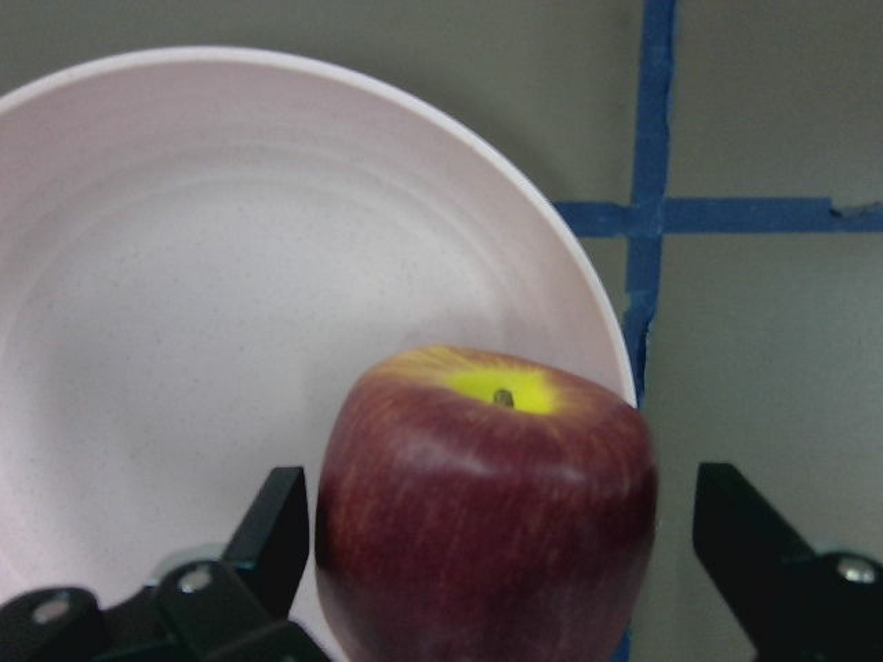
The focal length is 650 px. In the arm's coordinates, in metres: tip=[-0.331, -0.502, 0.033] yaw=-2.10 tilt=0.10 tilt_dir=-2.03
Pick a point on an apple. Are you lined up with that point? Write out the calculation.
Apple: at (486, 513)
Spot straight below the gripper: (499, 485)
Offset right in the image ≈ -0.009 m
Offset up in the image ≈ 0.016 m (as if seen from straight overhead; perspective puts the point's pixel below the landing spot)
Image right, in the arm's axes = (cos(yaw), sin(yaw)) = (cos(-2.10), sin(-2.10)) = (-0.505, -0.863)
Image up, in the arm's axes = (-sin(yaw), cos(yaw)) = (0.863, -0.505)
Move = offset right × image right + offset up × image up = -0.009 × (-0.505, -0.863) + 0.016 × (0.863, -0.505) = (0.018, 0.000) m
Target = tip + move = (-0.331, -0.502) + (0.018, 0.000) = (-0.313, -0.502) m
Length of the move = √(0.018² + 0.000²) = 0.018 m
Lined up (within 0.02 m)? 0.018 < 0.02, so yes
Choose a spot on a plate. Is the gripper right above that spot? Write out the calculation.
Plate: at (237, 224)
Spot straight below the gripper: (499, 485)
Offset right in the image ≈ -0.064 m
Offset up in the image ≈ 0.063 m
Image right, in the arm's axes = (cos(yaw), sin(yaw)) = (cos(-2.10), sin(-2.10)) = (-0.505, -0.863)
Image up, in the arm's axes = (-sin(yaw), cos(yaw)) = (0.863, -0.505)
Move = offset right × image right + offset up × image up = -0.064 × (-0.505, -0.863) + 0.063 × (0.863, -0.505) = (0.087, 0.023) m
Target = tip + move = (-0.331, -0.502) + (0.087, 0.023) = (-0.244, -0.479) m
Length of the move = √(0.087² + 0.023²) = 0.090 m
Lined up (within 0.02 m)? 0.090 ≥ 0.02, so no
